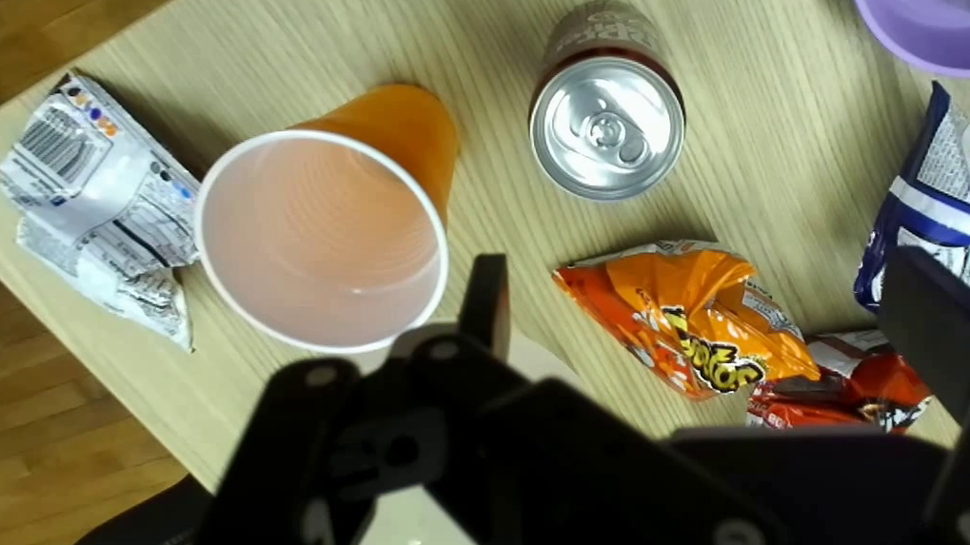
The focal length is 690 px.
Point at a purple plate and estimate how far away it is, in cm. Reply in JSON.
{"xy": [933, 34], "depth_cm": 31.7}
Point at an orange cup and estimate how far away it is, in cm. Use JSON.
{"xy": [324, 194], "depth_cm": 31.7}
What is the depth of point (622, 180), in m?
0.252
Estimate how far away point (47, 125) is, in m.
0.343
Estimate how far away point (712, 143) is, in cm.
35.4
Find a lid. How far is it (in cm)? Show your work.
Position in the image: (607, 123)
Edges: (530, 128), (683, 128)
Apparent span = 683 - 530 = 153 px
Real span ≈ 5.4 cm
Depth = focal length · real span / apparent span = 690 · 5.4 / 153 = 24.4 cm
